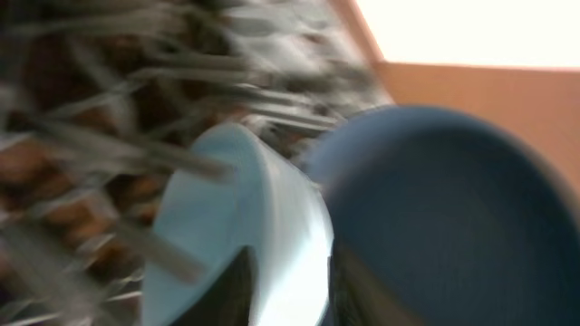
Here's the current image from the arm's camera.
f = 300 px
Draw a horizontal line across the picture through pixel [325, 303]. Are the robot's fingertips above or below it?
Above.

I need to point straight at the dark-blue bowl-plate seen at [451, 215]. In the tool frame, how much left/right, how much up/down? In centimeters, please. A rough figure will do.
Right: 11 centimeters, then down: 4 centimeters.

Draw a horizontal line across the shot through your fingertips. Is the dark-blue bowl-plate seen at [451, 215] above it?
Yes.

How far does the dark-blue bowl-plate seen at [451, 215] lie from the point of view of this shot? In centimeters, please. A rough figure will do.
~20 centimeters.

